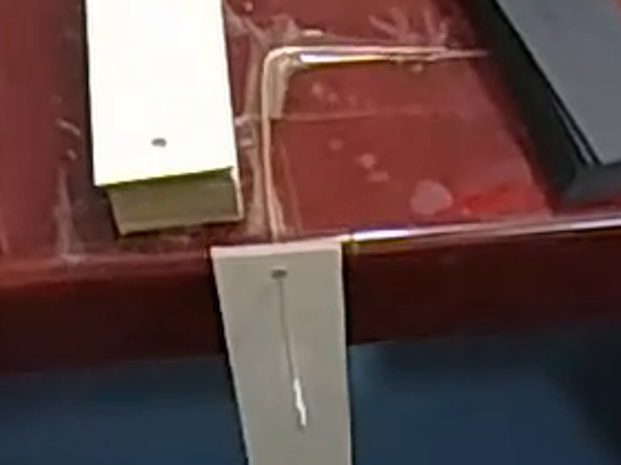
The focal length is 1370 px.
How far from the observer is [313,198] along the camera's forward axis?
0.363 m

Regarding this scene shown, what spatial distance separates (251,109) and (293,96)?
0.042ft

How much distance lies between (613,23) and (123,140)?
140 mm

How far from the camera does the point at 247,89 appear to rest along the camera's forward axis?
15.16 inches

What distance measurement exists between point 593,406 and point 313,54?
785 mm

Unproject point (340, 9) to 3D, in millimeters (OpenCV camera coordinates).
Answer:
(9, -66, 406)

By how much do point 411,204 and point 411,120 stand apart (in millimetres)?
30

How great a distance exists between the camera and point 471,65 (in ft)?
1.278

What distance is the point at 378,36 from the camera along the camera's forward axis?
399 millimetres

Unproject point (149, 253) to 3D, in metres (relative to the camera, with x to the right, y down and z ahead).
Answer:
(-0.041, 0.005, 0.353)

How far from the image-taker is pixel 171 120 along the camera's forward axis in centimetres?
34.7

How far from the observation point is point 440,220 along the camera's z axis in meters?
0.361

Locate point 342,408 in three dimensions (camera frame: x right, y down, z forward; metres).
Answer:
(0.009, 0.051, 0.401)

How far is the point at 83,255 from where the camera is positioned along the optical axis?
351 millimetres

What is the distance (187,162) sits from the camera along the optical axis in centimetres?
33.7

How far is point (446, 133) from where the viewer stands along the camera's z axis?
0.377 metres
